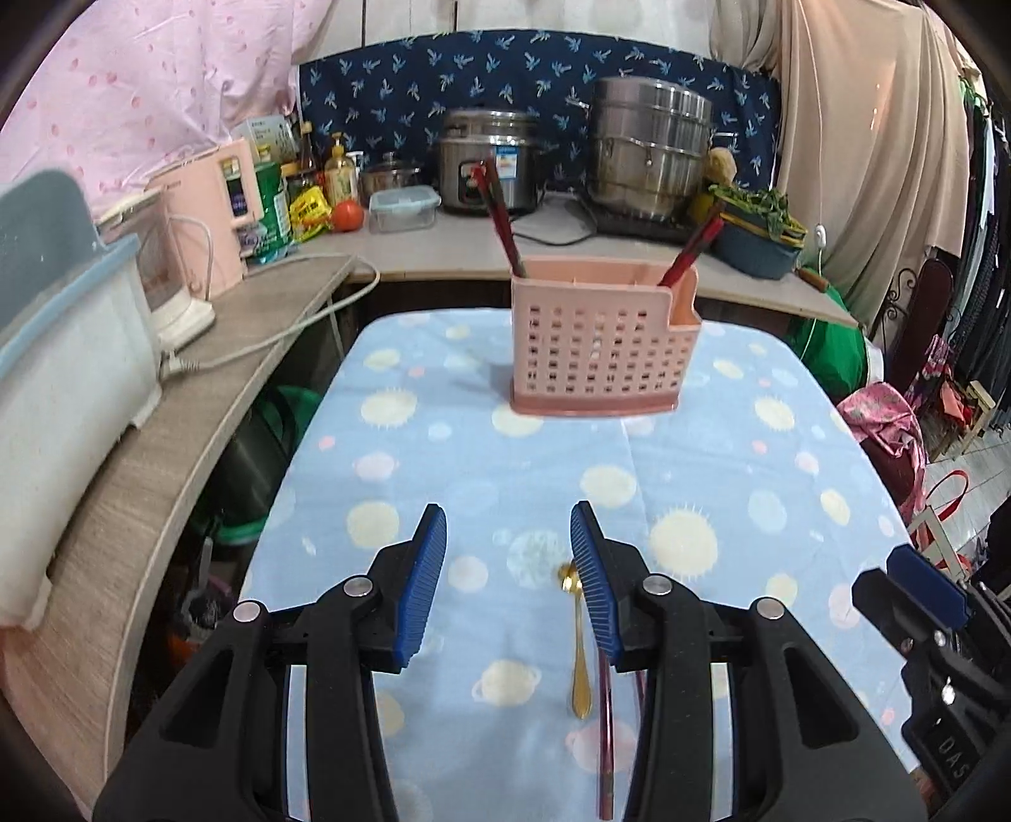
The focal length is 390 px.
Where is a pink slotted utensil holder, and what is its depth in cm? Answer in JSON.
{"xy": [601, 342], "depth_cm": 33.8}
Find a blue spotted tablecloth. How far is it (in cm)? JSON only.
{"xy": [727, 481], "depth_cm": 32.4}
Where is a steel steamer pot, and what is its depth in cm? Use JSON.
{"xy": [651, 152], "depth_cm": 60.6}
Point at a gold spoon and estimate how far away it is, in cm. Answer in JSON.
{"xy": [579, 639], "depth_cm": 23.1}
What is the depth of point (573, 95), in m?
0.801
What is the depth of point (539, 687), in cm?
20.6
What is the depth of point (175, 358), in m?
0.306
